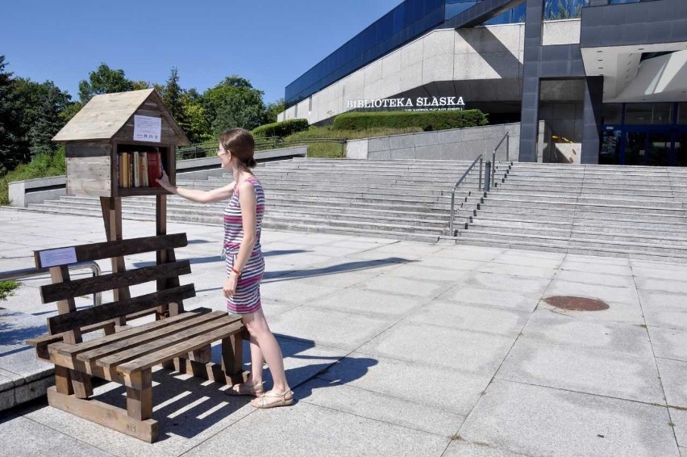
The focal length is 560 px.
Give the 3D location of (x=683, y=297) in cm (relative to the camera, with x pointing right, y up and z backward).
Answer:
(479, -97, -788)

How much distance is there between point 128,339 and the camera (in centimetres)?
382

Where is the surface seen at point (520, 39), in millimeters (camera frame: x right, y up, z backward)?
(9768, 10435, -30859)

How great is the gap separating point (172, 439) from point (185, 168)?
21129 millimetres

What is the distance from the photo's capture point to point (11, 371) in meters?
3.88

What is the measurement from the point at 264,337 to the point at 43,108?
2355 inches

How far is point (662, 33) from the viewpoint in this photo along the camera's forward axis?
63.1 feet

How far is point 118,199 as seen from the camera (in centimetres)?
471

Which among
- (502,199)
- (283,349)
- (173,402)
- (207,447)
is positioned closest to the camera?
(207,447)

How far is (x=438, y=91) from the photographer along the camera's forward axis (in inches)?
1350

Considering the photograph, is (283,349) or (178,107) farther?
(178,107)

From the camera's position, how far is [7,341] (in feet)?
14.6

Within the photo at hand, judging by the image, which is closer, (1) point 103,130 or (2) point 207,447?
(2) point 207,447

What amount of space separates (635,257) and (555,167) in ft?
26.2

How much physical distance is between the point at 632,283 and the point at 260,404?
23.4 ft

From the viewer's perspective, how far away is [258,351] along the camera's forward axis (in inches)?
158

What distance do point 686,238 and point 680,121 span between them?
18640mm

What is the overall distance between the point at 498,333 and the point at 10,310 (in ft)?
15.8

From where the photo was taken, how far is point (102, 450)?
10.8 feet

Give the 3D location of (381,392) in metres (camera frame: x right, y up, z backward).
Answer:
(0.29, -1.24, -4.25)

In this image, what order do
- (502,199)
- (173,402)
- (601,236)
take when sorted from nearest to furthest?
1. (173,402)
2. (601,236)
3. (502,199)

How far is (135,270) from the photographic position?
414 cm
